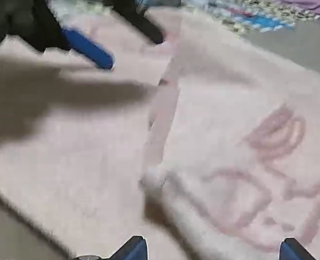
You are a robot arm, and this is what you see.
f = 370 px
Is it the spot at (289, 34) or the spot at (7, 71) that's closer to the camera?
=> The spot at (7, 71).
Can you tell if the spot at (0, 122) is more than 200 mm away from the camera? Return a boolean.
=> True
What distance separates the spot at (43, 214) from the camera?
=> Approx. 200 mm.
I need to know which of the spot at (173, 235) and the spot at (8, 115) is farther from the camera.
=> The spot at (8, 115).
